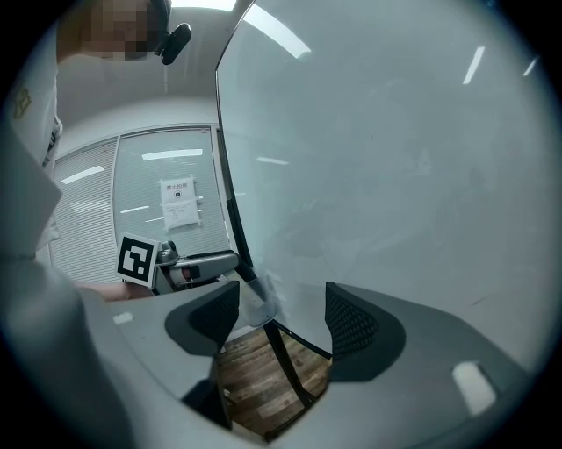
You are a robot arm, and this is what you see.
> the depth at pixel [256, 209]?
around 0.229 m
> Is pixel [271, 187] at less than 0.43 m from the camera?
yes
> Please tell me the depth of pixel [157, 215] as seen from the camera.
around 0.919 m
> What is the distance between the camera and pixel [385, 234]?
around 0.086 m
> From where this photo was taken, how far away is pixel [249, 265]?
around 0.299 m
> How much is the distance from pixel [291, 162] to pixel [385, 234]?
around 0.120 m
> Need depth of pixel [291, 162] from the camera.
around 0.146 m
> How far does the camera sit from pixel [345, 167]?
around 0.100 m
